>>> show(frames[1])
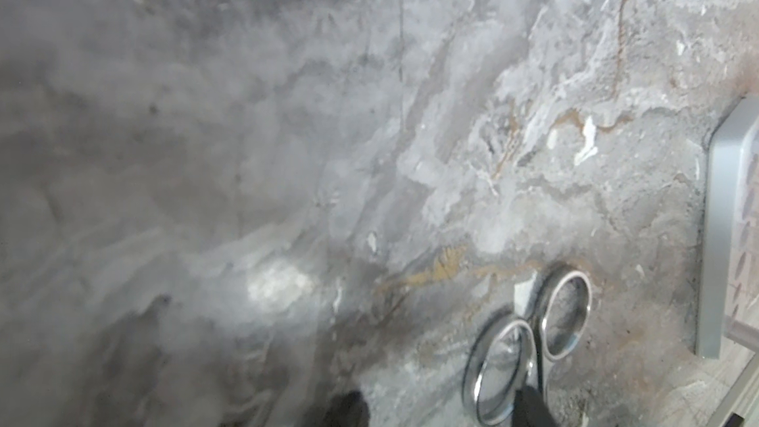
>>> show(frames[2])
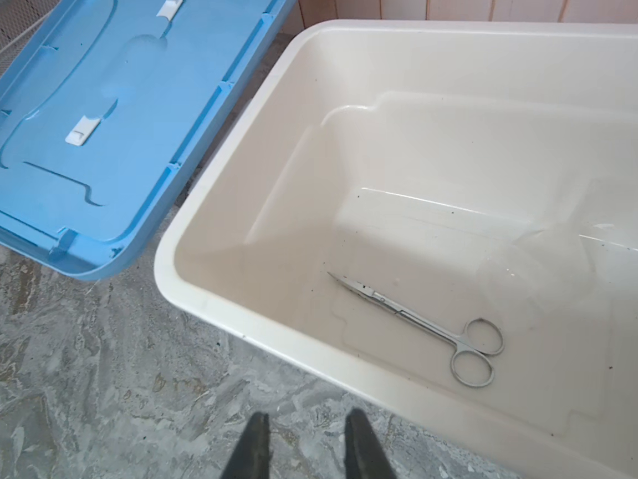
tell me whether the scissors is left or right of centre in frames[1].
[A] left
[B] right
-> B
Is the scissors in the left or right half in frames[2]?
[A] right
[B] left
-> A
